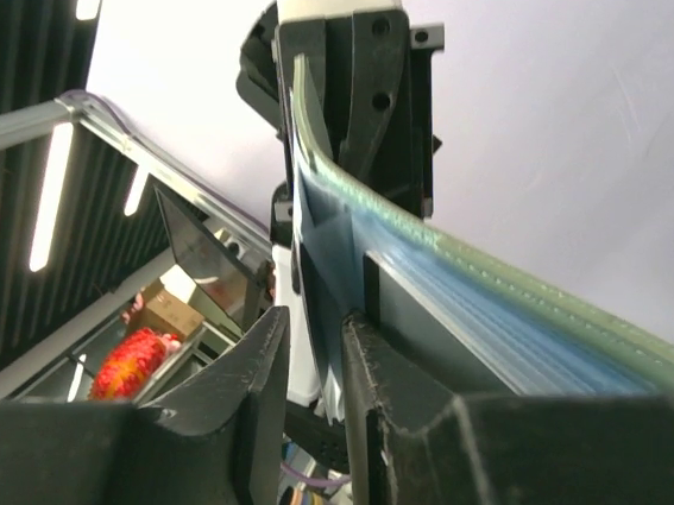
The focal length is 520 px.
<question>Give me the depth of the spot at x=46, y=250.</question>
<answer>130.1 in</answer>
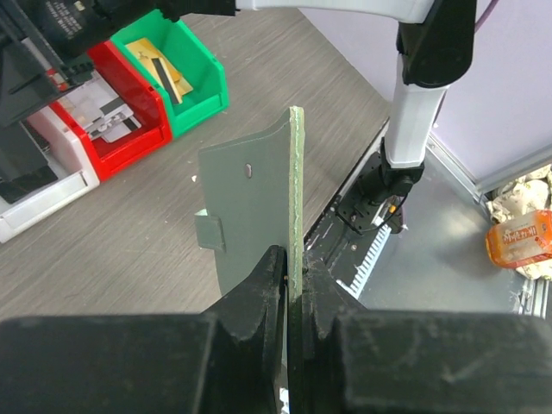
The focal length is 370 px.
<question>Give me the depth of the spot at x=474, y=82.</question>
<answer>30.6 in</answer>
